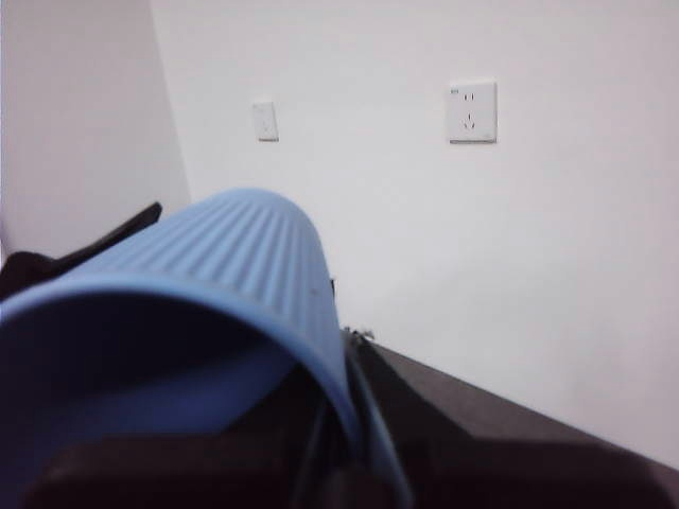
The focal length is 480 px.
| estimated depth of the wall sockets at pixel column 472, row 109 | 28.7 inches |
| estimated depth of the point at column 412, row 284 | 36.9 inches |
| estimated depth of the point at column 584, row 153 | 25.5 inches |
